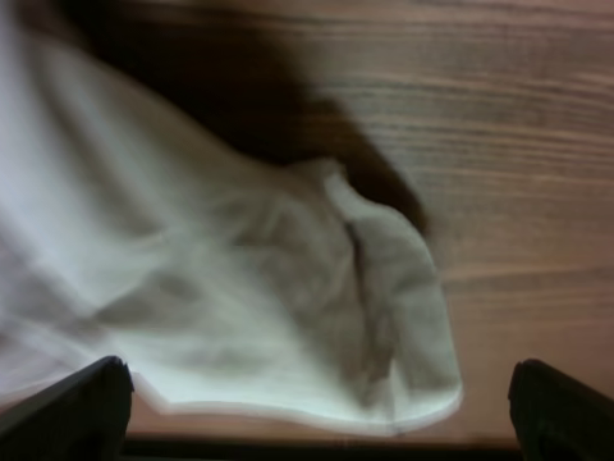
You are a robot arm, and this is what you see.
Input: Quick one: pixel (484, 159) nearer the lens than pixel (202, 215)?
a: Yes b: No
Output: b
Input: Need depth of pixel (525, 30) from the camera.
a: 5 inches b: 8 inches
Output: a
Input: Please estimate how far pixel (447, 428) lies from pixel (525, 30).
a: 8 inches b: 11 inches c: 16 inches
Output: b
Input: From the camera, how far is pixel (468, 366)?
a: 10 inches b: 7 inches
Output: a
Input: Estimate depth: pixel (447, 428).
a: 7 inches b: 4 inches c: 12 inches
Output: c
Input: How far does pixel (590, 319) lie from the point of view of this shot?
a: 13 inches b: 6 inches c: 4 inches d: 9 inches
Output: d
